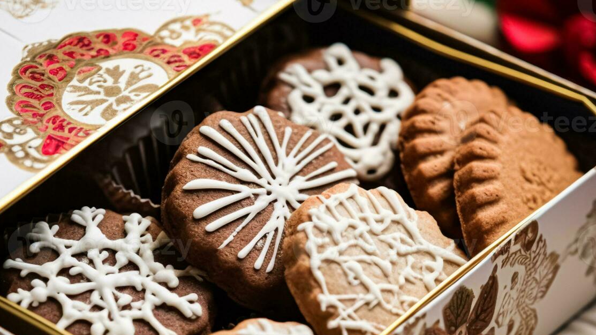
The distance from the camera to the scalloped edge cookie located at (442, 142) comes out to 18.7 inches.
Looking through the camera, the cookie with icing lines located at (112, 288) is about 16.9 inches away.
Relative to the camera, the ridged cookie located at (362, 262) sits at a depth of 16.9 inches.
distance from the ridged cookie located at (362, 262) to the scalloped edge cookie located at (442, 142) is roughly 2.7 inches
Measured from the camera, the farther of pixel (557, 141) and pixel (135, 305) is pixel (557, 141).
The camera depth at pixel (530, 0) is 22.5 inches.
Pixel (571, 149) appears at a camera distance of 20.1 inches.
